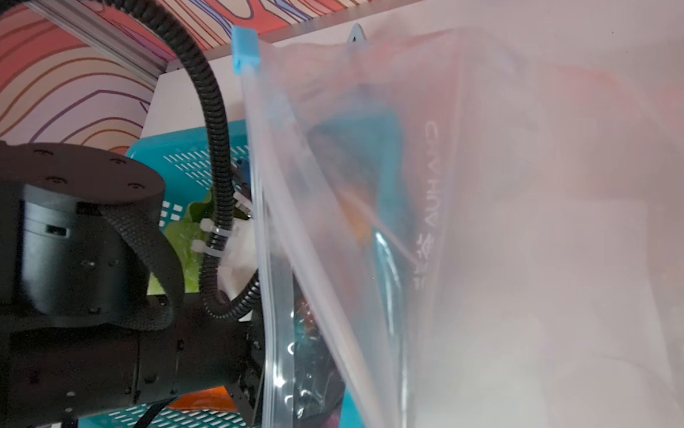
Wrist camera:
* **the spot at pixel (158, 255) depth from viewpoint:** 18 centimetres
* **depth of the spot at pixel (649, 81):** 26 centimetres
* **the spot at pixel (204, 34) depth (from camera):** 67 centimetres
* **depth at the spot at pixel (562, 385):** 24 centimetres
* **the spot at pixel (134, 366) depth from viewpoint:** 21 centimetres
